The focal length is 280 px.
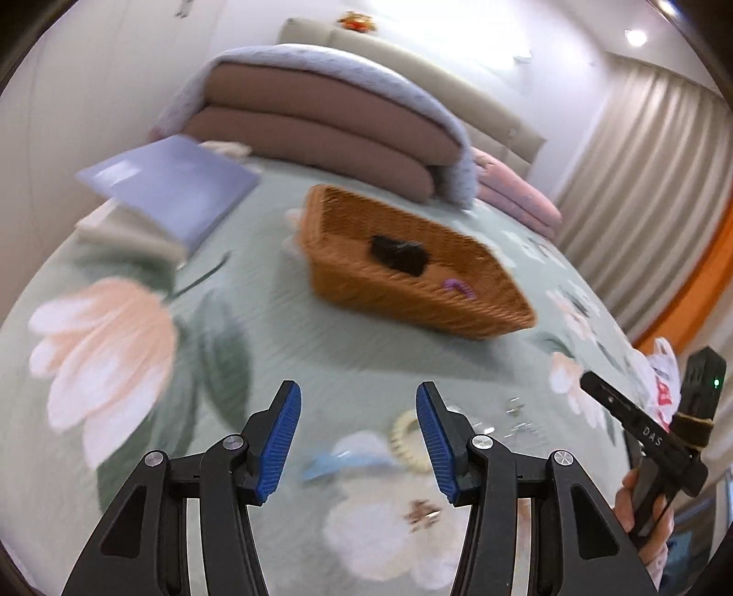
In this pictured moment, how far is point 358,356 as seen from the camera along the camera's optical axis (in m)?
0.24

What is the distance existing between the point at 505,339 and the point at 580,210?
2.07 metres

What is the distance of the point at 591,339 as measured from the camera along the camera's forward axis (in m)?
0.55

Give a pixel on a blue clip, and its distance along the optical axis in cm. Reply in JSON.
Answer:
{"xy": [339, 463], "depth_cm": 17.1}

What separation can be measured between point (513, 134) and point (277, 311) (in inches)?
79.81

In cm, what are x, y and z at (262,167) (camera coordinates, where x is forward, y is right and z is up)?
(48.5, -19.7, 29.2)

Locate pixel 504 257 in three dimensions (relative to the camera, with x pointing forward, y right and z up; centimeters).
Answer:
(63.4, 35.9, 14.0)

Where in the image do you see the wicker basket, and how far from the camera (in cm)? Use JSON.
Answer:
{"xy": [412, 305], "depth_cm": 26.3}

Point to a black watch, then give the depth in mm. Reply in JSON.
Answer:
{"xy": [397, 255], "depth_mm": 293}

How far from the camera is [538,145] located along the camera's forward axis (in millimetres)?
1472

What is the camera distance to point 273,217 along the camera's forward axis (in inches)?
14.07

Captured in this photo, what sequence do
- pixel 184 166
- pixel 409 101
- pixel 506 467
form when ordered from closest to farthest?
pixel 506 467
pixel 184 166
pixel 409 101

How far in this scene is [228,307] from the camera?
8.88 inches

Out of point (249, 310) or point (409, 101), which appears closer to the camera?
point (249, 310)

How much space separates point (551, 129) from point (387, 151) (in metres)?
2.00

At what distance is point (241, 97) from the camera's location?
42.0cm

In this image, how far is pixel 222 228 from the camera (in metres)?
0.30

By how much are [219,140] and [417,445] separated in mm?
631

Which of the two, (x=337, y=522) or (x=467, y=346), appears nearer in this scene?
(x=337, y=522)

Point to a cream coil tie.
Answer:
[401, 442]

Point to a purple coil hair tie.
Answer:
[458,288]

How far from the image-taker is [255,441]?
7.4cm
